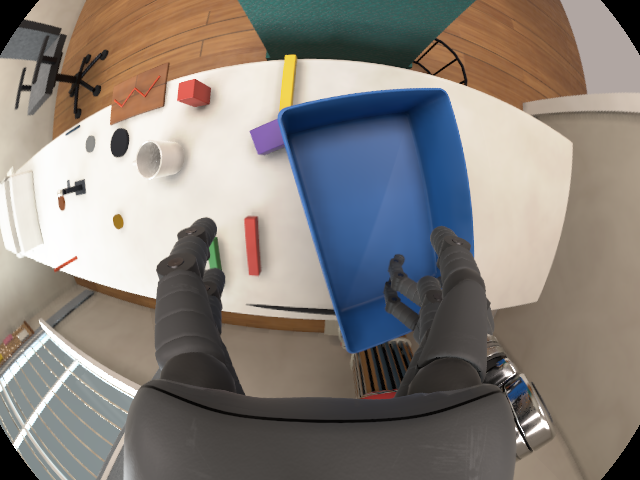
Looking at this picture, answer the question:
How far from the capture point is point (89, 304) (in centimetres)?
128.4

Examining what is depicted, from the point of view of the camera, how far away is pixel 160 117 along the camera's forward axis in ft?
1.221

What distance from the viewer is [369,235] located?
1.369 feet

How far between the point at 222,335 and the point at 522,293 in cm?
168.4

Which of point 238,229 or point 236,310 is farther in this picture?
point 236,310

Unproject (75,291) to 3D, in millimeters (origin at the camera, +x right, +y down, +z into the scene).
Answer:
(-2789, 588, 1374)

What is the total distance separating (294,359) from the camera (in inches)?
48.60

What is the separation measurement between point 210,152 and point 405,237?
44.2cm

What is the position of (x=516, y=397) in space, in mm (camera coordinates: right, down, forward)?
(134, 108, 81)

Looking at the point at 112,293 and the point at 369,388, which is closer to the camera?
the point at 369,388

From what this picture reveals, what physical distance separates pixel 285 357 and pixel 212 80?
1396 millimetres

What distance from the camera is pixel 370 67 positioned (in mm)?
343

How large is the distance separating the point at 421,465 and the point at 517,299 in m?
0.846

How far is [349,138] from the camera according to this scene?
36.7 centimetres

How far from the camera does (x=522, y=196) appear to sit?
415 millimetres

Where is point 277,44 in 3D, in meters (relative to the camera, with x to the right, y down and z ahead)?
(-0.108, -0.494, 0.403)

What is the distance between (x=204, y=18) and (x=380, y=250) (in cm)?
170.0

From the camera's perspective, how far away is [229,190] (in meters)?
0.433

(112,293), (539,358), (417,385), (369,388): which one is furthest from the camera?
(112,293)

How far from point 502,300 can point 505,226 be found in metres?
0.258

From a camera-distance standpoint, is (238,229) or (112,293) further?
(112,293)

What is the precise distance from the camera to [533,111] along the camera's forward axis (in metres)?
0.808

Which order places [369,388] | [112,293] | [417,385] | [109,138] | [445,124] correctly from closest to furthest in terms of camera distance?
[417,385], [445,124], [109,138], [369,388], [112,293]
